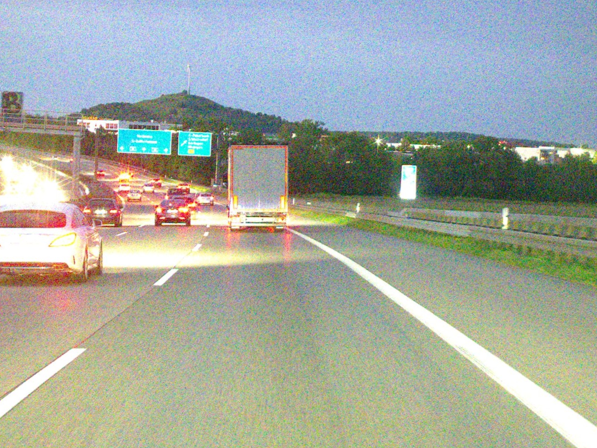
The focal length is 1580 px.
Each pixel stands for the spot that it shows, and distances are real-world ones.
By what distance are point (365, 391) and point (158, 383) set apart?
1.72m

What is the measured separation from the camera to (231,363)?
47.3 ft

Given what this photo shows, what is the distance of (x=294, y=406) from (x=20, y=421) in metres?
2.02

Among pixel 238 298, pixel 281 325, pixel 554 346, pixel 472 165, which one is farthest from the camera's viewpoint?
pixel 472 165

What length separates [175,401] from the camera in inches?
462

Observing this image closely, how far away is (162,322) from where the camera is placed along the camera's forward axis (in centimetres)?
1878

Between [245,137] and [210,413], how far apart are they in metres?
56.8

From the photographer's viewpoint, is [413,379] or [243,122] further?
[243,122]

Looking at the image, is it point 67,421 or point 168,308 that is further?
point 168,308

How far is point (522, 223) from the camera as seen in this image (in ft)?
130

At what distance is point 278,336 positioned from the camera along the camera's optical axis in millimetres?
17154

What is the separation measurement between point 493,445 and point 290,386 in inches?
126

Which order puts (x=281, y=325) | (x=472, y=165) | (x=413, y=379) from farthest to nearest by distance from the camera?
(x=472, y=165) > (x=281, y=325) > (x=413, y=379)

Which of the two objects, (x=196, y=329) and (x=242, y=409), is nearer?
(x=242, y=409)

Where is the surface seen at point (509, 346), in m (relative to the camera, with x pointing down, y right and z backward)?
(1.25, 2.17, -16.24)

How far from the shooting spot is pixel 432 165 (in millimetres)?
73159

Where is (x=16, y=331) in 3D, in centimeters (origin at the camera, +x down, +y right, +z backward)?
(119, -314, -1759)

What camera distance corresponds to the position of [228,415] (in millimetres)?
10935

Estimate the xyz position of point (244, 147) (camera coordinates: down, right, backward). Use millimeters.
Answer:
(-3223, -2314, -67269)

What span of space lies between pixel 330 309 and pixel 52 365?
7.61 meters

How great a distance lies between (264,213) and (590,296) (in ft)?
145

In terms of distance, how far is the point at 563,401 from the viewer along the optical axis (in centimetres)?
1188

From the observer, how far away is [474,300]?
2324 centimetres
